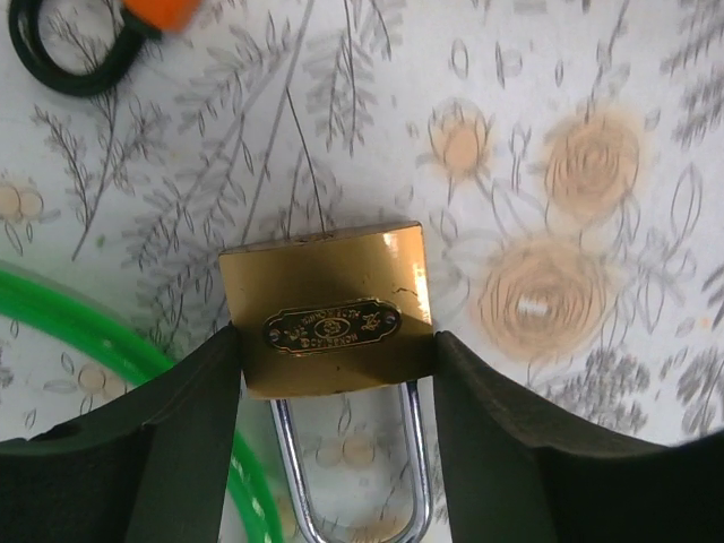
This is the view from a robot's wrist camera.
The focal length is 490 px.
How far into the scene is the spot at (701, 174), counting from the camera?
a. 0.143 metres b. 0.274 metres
a
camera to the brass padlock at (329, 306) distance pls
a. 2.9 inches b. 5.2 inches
b
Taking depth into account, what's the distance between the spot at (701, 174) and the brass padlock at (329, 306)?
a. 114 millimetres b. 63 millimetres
a
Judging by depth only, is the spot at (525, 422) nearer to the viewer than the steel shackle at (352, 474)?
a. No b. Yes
b
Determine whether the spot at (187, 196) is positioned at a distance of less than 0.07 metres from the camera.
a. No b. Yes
a
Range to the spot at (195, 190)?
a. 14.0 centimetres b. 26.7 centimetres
a
